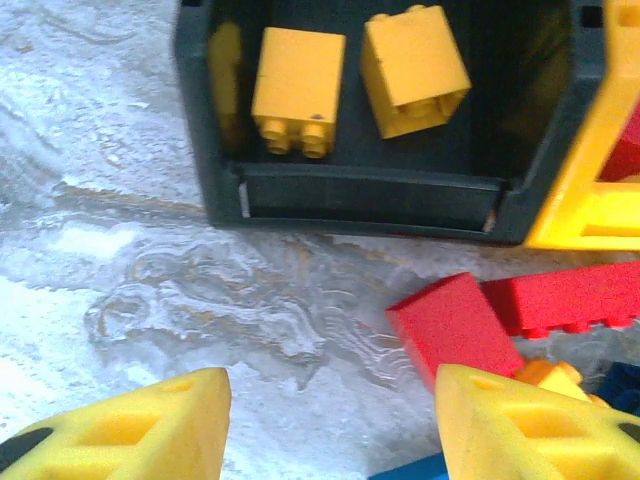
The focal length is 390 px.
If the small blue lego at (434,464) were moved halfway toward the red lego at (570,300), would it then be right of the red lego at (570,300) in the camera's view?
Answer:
no
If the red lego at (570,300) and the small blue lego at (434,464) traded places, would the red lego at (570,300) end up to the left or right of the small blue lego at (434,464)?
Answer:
left
